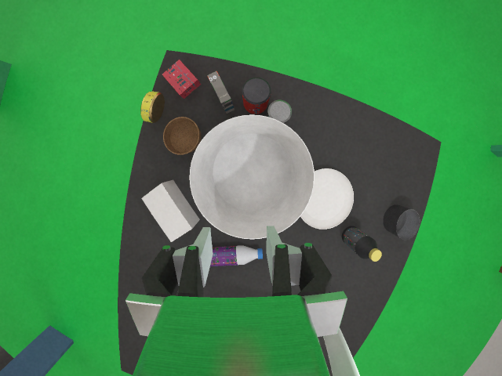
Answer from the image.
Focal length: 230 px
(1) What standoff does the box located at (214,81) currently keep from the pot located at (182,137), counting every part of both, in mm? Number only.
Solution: 81
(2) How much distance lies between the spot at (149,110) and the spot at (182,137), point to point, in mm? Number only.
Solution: 122
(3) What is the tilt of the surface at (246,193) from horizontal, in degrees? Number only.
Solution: 0
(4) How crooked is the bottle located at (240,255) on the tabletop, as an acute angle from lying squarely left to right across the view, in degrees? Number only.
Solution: 5
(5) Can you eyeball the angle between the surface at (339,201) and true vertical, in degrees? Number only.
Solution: 90
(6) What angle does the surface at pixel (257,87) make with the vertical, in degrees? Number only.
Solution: 90
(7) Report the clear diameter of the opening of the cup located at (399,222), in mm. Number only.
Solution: 92
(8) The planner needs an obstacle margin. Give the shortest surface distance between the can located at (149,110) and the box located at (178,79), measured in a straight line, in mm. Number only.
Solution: 34
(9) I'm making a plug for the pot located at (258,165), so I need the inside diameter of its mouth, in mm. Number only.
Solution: 234
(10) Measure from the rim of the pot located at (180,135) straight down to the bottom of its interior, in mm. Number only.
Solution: 39
